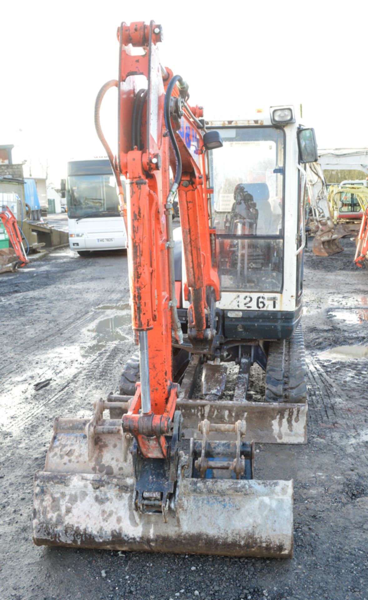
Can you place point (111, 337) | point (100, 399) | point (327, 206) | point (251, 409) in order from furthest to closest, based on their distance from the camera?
point (327, 206) > point (111, 337) > point (251, 409) > point (100, 399)

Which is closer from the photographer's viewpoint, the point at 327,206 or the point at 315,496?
the point at 315,496

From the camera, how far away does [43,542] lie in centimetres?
300

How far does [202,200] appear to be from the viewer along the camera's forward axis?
376 centimetres

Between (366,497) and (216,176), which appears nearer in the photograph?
(366,497)

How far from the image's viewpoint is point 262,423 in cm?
424

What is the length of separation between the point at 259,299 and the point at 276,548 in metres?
2.39

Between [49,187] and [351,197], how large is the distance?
42544 millimetres

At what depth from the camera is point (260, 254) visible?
4.79m

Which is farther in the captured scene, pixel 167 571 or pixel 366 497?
pixel 366 497

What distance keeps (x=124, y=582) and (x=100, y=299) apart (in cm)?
836

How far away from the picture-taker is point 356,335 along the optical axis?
306 inches

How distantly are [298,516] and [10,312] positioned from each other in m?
7.76

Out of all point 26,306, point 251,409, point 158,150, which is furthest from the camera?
point 26,306

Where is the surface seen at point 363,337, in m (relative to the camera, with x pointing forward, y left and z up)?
(7.64, -2.67, -0.56)

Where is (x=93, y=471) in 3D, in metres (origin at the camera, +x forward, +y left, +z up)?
(3.37, 0.60, -1.13)

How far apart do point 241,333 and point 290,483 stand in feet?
6.85

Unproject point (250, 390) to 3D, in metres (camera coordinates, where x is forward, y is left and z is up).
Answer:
(5.46, -0.71, -0.96)

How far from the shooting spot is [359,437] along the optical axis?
444cm

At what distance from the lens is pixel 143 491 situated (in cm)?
278

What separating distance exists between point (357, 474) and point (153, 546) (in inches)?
68.5

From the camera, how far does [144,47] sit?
2.54 m

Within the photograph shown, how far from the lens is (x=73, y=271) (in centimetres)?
1521
